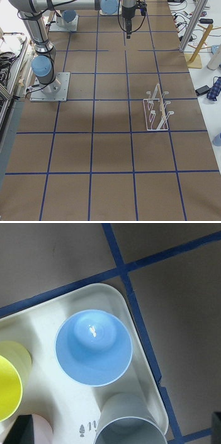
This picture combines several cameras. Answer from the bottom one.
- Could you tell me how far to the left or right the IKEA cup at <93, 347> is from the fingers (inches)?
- Left 0.7 inches
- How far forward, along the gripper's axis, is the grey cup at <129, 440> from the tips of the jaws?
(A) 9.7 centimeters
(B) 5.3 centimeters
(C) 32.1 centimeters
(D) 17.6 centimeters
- (D)
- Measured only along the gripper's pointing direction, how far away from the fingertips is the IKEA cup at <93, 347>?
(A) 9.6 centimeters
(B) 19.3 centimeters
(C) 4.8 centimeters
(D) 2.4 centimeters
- (B)
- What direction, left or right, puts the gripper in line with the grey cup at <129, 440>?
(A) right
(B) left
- (A)
